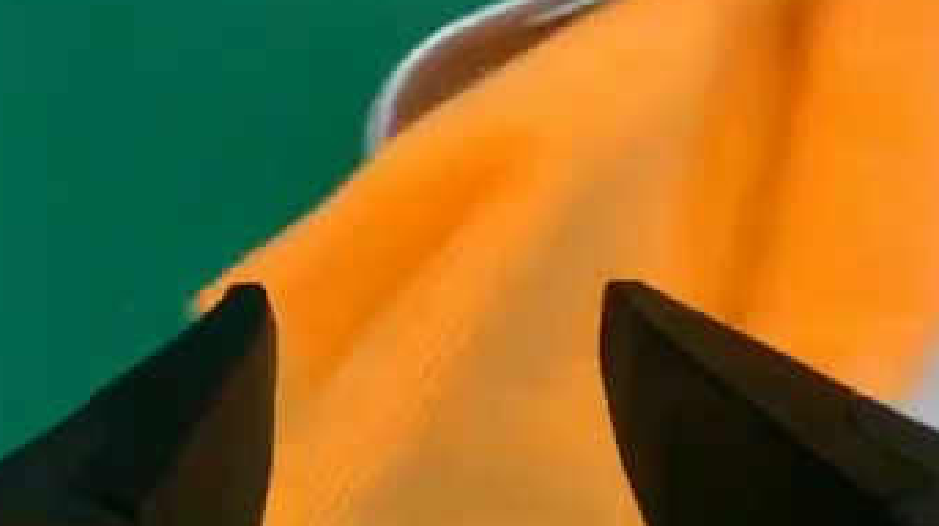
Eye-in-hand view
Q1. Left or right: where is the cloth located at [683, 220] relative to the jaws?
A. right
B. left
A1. A.

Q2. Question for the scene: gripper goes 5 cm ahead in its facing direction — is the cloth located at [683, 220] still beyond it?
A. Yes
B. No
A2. A.

